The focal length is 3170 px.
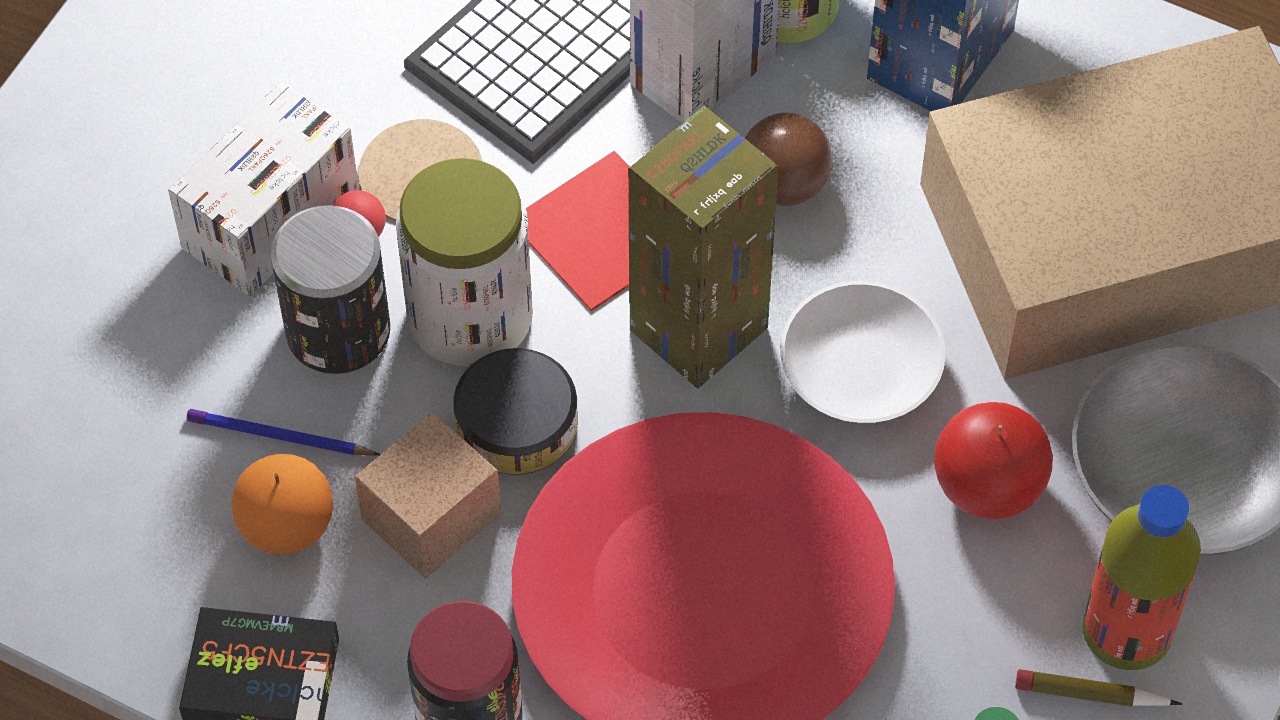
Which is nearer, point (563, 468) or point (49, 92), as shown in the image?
point (563, 468)

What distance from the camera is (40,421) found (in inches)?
86.74

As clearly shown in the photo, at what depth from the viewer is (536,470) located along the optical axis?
217.7 centimetres

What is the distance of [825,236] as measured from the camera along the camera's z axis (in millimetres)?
2280

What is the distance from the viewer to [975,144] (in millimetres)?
2208

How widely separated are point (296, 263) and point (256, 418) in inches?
5.08

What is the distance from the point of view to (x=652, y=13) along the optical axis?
2.247m

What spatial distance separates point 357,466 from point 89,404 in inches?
7.69

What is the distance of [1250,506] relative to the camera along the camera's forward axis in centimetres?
215.9

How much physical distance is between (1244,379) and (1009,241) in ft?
0.622

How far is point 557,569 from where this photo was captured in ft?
6.992

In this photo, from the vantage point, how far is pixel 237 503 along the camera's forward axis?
2.115m

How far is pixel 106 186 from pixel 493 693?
0.543 meters

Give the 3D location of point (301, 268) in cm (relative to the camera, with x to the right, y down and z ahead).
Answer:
(-22.8, -6.2, 213.7)

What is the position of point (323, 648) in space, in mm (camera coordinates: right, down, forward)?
(-208, 189, 2083)

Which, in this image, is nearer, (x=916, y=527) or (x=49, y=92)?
(x=916, y=527)

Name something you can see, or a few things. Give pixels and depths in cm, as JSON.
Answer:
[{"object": "jar", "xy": [464, 665], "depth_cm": 198.5}]

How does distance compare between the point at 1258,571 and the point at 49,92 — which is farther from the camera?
the point at 49,92
